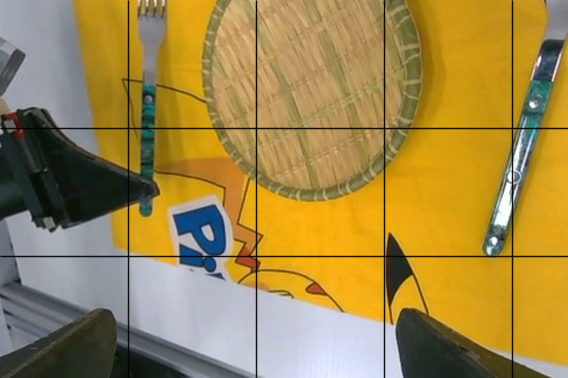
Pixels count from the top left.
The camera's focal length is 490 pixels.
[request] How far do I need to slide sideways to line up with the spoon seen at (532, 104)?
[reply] Right 0.160 m.
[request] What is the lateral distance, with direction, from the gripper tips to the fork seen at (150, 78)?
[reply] Left 0.103 m.
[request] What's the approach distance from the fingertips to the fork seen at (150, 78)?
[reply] 0.328 m.
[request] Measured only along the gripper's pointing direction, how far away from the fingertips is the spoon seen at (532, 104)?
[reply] 0.168 m.
